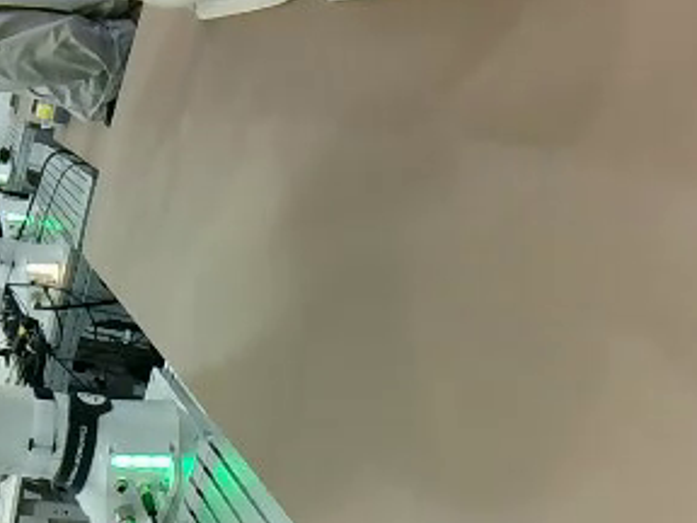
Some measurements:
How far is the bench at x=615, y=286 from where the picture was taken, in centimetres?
~32.4 centimetres
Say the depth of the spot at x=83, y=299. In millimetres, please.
~2098 millimetres
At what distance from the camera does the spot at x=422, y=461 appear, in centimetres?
~40.3 centimetres
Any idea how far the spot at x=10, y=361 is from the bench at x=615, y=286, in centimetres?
~236.0 centimetres
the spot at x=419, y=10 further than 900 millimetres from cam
no
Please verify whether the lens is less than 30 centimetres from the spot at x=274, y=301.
no
